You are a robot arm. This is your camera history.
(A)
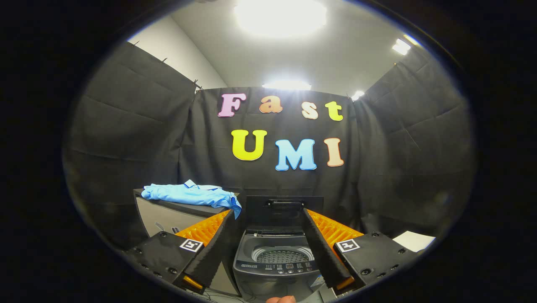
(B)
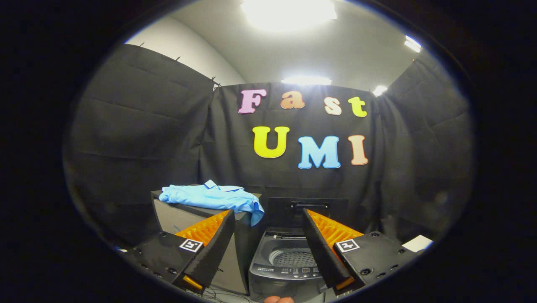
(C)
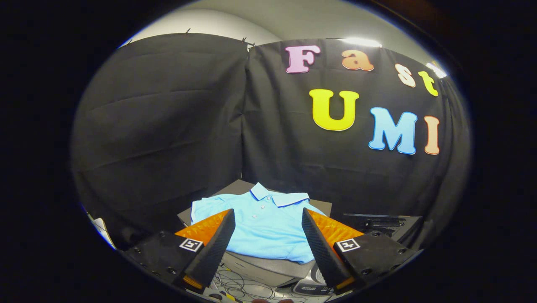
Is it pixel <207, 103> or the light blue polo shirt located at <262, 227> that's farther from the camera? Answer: pixel <207, 103>
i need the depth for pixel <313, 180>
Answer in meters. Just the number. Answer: 0.96
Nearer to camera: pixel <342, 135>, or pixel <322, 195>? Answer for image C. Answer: pixel <342, 135>
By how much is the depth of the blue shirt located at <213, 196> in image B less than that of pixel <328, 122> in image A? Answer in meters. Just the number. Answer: 0.85
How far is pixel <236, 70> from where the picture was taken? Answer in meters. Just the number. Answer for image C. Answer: 0.81
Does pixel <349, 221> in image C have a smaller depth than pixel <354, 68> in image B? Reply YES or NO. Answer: YES.
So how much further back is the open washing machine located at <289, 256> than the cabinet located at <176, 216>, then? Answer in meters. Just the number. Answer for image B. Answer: 0.15
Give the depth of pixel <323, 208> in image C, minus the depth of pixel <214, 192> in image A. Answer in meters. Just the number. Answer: -0.07
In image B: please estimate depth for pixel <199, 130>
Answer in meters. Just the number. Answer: 1.13
